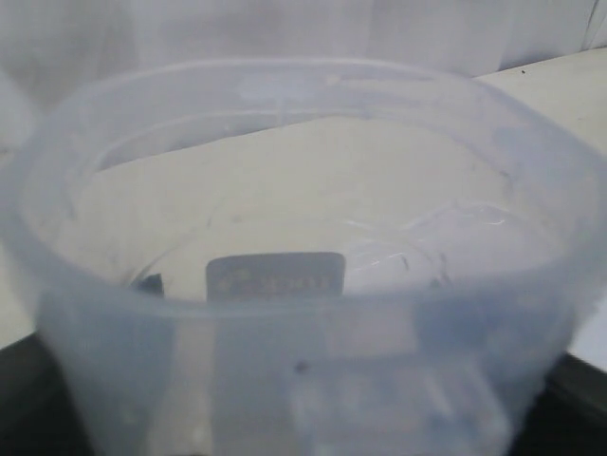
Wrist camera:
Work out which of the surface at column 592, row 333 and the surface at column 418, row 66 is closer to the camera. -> surface at column 592, row 333
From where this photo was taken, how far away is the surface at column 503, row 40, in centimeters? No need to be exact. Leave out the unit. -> 63
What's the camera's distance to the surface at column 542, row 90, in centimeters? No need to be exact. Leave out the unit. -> 61
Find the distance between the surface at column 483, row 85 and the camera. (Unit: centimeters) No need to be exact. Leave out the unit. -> 59
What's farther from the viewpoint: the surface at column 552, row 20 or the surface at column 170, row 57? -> surface at column 552, row 20
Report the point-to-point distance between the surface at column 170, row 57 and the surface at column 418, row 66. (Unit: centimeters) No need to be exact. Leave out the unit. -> 31
